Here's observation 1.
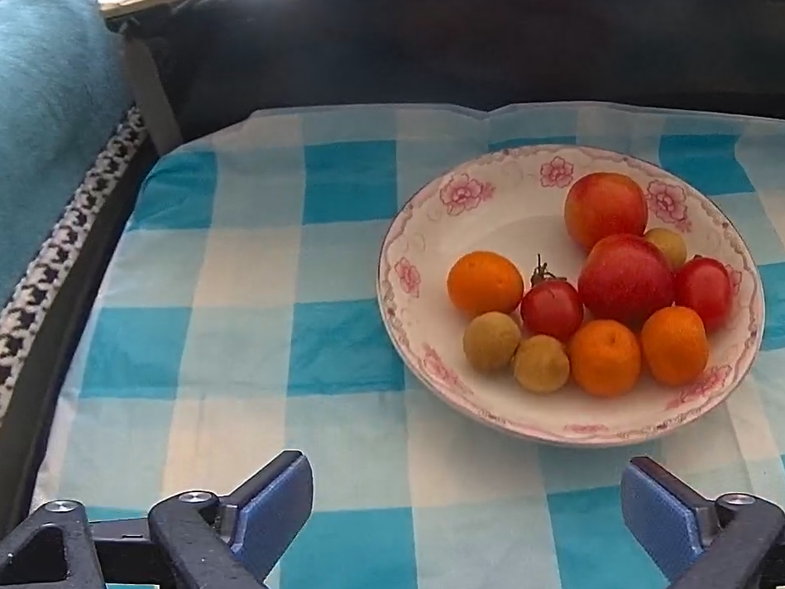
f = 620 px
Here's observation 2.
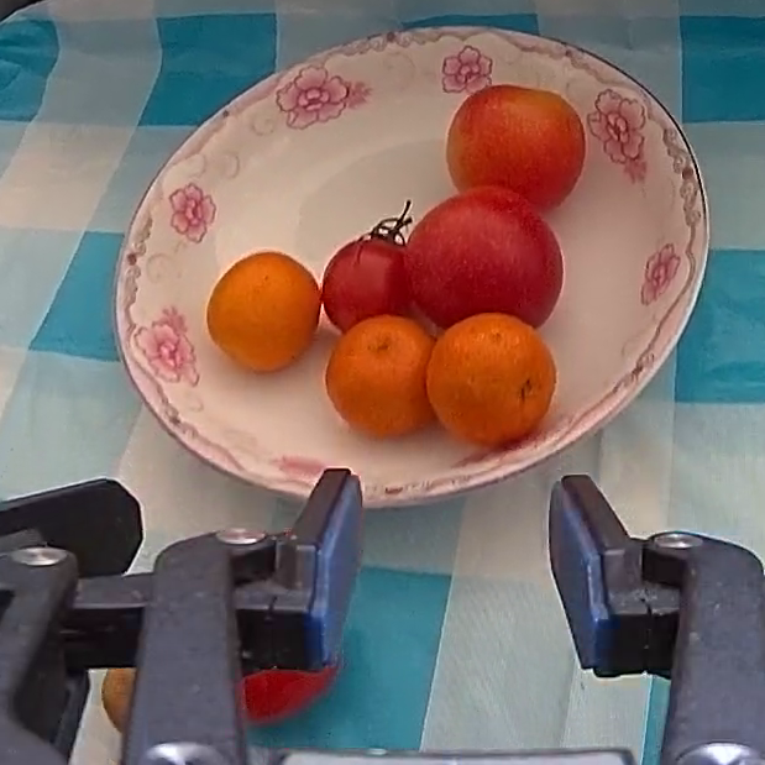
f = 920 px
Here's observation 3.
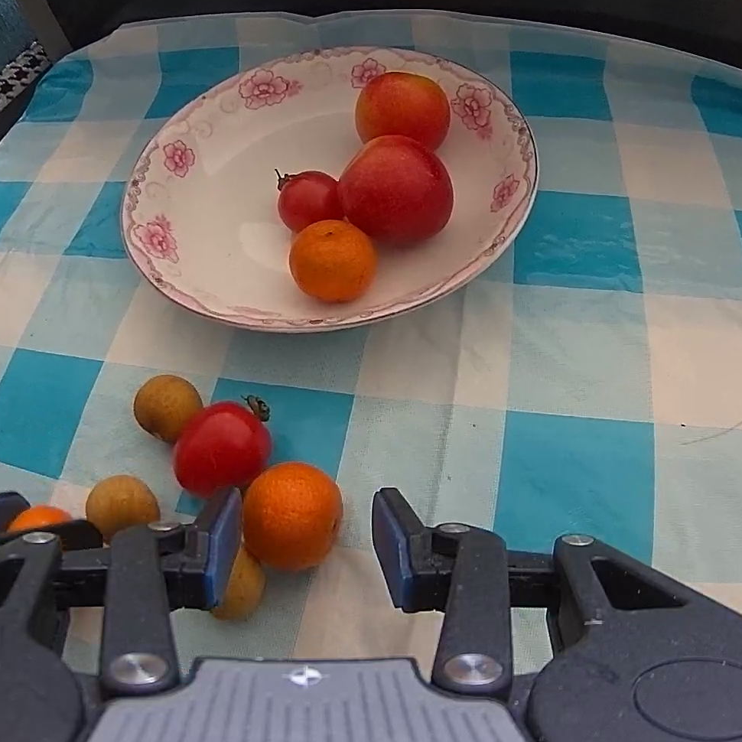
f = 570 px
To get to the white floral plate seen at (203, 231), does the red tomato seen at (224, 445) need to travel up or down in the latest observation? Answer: up
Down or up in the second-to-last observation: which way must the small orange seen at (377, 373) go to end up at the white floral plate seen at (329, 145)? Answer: up
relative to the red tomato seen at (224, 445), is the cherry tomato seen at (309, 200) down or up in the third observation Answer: up
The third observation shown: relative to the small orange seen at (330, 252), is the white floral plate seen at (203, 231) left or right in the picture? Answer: left
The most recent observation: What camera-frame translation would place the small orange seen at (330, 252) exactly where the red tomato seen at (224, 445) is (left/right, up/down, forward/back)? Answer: 3.6 centimetres to the left; 6.9 centimetres down; 2.2 centimetres back
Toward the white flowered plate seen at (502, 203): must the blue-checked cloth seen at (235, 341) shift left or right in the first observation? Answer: right
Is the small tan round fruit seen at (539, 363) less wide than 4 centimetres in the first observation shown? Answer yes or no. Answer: yes
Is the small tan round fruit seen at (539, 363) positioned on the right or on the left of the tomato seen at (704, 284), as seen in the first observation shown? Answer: left
